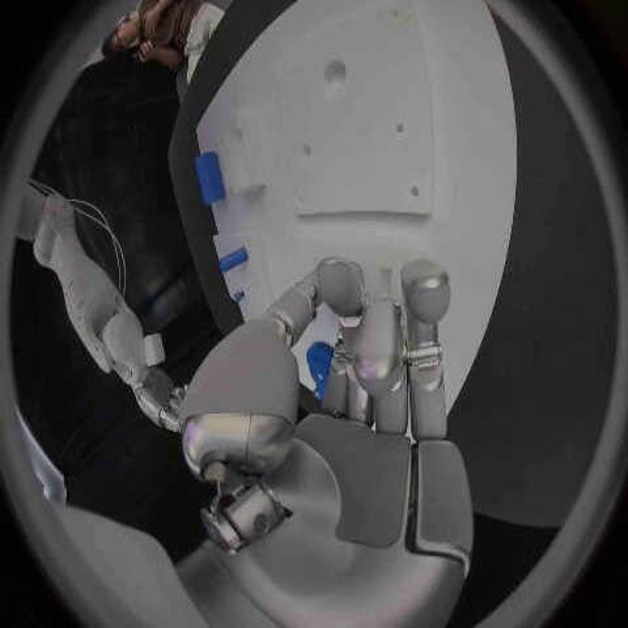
Give me the range from the camera to the surface at (305, 378). Answer in mm. Number only.
=> 289
Give me the range from the camera to the surface at (240, 187). Answer in mm. Number only.
=> 157
Give me the range from the camera to the surface at (264, 124). Answer in mm. Number only.
=> 129
Give me the range from the camera to the surface at (423, 226). Answer in mm. Number only.
=> 96
Give me the range from the camera to the surface at (304, 124). Answer in mm. Number only.
=> 107
Give me the range from the camera to the surface at (178, 342). Answer in mm. Number only.
=> 1041
